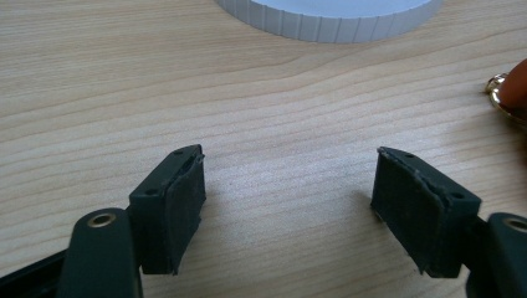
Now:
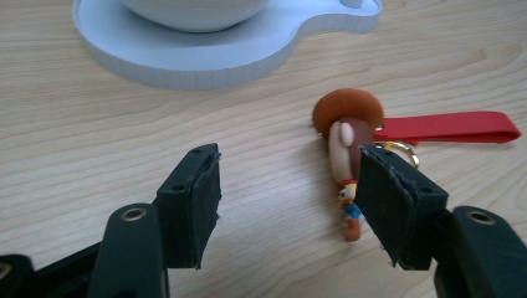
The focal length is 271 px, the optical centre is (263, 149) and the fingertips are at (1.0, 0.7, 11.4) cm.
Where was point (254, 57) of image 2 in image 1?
[405, 5]
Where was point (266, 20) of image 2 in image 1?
out of view
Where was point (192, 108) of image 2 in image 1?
[332, 64]
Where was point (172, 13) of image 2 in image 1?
out of view
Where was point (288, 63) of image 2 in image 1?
[441, 15]
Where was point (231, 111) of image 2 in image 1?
[378, 69]
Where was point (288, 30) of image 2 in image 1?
out of view
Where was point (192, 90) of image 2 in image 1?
[329, 42]
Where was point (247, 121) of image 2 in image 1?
[400, 82]
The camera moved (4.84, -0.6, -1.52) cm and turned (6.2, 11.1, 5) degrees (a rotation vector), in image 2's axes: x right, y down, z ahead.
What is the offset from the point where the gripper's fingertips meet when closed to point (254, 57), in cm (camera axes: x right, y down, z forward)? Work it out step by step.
Same point in image 1: (405, 5)
Lens distortion: small
Without the rotation = (405, 5) rotated by (-6.2, -11.1, -5) degrees = (329, 41)
Shift in x = 329 - 254 = 75 px
Pixels from centre = 329 - 263 = 66 px
Depth = (focal length * move right - pixels from centre * move ahead) / shift = (271 * 4.84 - 66 * (-1.52)) / 75 = (1311.64 - (-100.32)) / 75 = 1411.96 / 75 = 18.8 cm
Right of the camera = (x - centre x) * depth / focal length = (254 - 263) * 18.8 / 271 = -0.6 cm
Down from the camera = (y - centre y) * depth / focal length = (57 - 149) * 18.8 / 271 = -6.4 cm
Offset = (right, down, depth) - fingertips = (-0.6, -6.4, 18.8) - (1.0, 0.7, 11.4) = (-1.6, -7.1, 7.4) cm
Between the fingers? no
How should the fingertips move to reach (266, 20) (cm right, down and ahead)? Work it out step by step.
Same point in image 1: out of view, so can't triangulate
Estimated depth ≈ 21.4 cm
Right of the camera = (x - centre x) * depth / focal length = (266 - 263) * 21.4 / 271 = 0.2 cm
Down from the camera = (y - centre y) * depth / focal length = (20 - 149) * 21.4 / 271 = -10.2 cm
Offset = (right, down, depth) - fingertips = (0.2, -10.2, 21.4) - (1.0, 0.7, 11.4) = (-0.8, -10.9, 10.0) cm
Between the fingers? no
